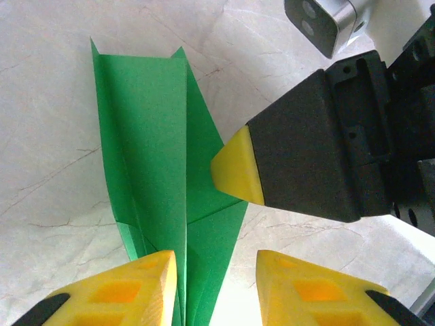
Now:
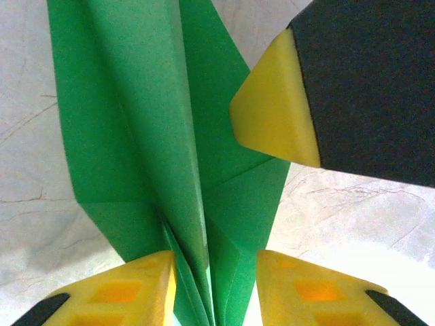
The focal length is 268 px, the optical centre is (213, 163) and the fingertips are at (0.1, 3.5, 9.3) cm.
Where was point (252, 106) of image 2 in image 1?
[224, 165]
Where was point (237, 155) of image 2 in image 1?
[213, 200]
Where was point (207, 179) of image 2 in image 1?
[189, 216]
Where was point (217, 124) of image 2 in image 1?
[201, 177]
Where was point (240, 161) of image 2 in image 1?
[215, 203]
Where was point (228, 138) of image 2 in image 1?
[208, 187]
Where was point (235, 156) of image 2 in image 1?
[211, 200]
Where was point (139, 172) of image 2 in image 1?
[143, 207]
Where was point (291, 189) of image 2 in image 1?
[254, 224]
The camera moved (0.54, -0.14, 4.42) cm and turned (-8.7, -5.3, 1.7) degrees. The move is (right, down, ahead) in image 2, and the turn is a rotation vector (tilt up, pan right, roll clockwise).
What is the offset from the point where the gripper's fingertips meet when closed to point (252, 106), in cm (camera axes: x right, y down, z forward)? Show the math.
Match in image 1: (224, 165)
Lens distortion: small
With the camera's turn undone = (224, 165) rotated by (8.7, 5.3, -1.7) degrees = (249, 123)
Disparity in y = 123 − 106 = 17 px
Pixels from centre = 123 − 163 = -40 px
Depth = (focal length × move down − pixels from centre × move ahead) ÷ disparity = (268 × (-0.14) − (-40) × 4.42) ÷ 17 = (-37.52 − (-176.8)) ÷ 17 = 139.28 ÷ 17 = 8.2 cm
Right of the camera = (x − centre x) × depth ÷ focal length = (252 − 213) × 8.2 ÷ 268 = 1.2 cm
Down from the camera = (y − centre y) × depth ÷ focal length = (106 − 163) × 8.2 ÷ 268 = -1.7 cm
From the fingertips = (right, down, depth) − fingertips = (1.2, -1.7, 8.2) − (0.1, 3.5, 9.3) = (1.1, -5.2, -1.1) cm
Would the fingertips close on that exact spot? no
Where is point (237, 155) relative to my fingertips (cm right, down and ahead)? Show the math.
Match in image 1: (213, 200)
Lens distortion: small
With the camera's turn undone = (213, 200) rotated by (8.7, 5.3, -1.7) degrees = (238, 159)
Disparity in y = 159 − 155 = 4 px, too small to triangulate
Depth by eye ≈ 12.5 cm
Right of the camera = (x − centre x) × depth ÷ focal length = (237 − 213) × 12.5 ÷ 268 = 1.1 cm
Down from the camera = (y − centre y) × depth ÷ focal length = (155 − 163) × 12.5 ÷ 268 = -0.4 cm
From the fingertips = (right, down, depth) − fingertips = (1.1, -0.4, 12.5) − (0.1, 3.5, 9.3) = (1.0, -3.9, 3.2) cm
Would the fingertips close on that exact spot? no
